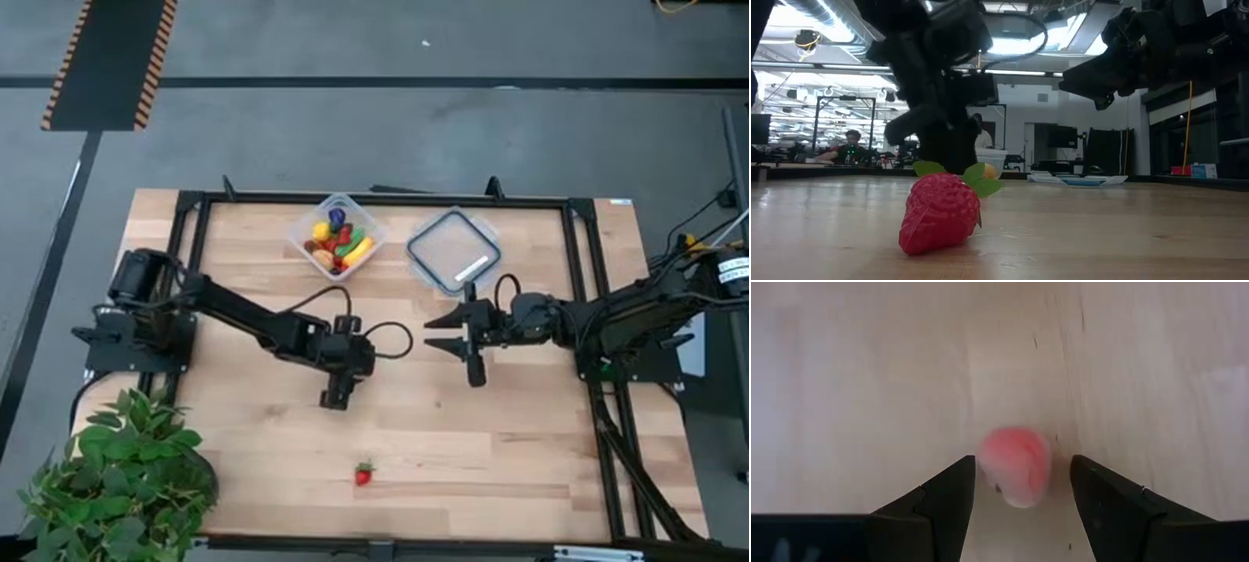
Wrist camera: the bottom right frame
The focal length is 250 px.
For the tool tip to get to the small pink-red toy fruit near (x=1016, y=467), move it 5 mm left, 7 mm up and 11 mm back.
